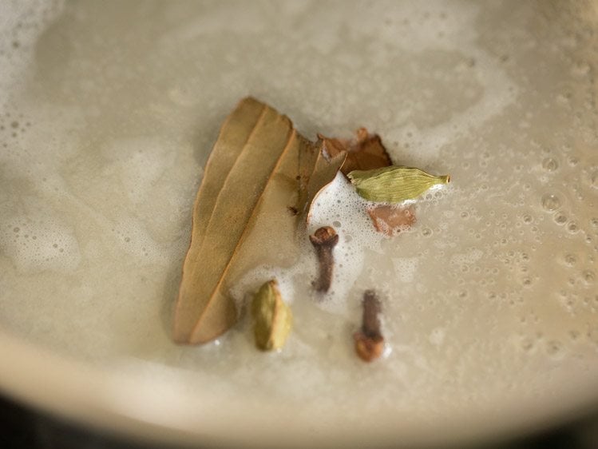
> How far off is the brown spice fragment at (x=358, y=151) from whoever took this picture? Say it as you would aloud.
two hundred five millimetres
> How far off is the clove at (x=370, y=329) from whoever took this picture? Say it as you would aloud.
one hundred eighty-nine millimetres
> How far off is the green cardamom pod at (x=394, y=183) from whoever took this picture? Say it as you would aloud.
one hundred ninety-four millimetres
> I need the width of the green cardamom pod at (x=394, y=183). Say it as you would aloud.
seven millimetres
> From the image, estimate how long the green cardamom pod at (x=394, y=183) really is. Say it as you would aloud.
twenty millimetres
